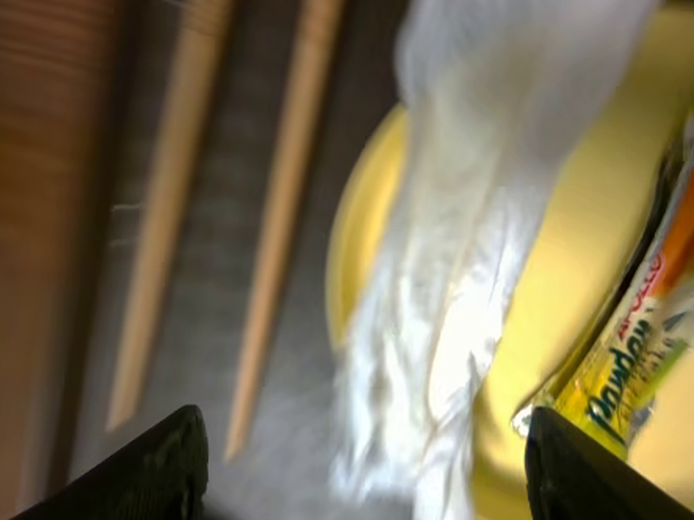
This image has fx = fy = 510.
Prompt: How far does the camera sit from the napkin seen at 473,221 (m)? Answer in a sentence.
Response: The napkin seen at 473,221 appears at a camera distance of 0.176 m.

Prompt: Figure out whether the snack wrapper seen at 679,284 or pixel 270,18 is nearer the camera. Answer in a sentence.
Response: Pixel 270,18 and the snack wrapper seen at 679,284 differ in depth, and the closer of them is the snack wrapper seen at 679,284.

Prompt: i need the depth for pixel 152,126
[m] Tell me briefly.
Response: Pixel 152,126 has a depth from the camera of 0.198 m.

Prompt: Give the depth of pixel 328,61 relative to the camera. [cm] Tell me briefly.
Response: From the lens, pixel 328,61 is about 18.4 cm away.

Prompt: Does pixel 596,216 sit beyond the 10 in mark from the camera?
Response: no

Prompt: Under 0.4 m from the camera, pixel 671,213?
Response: yes

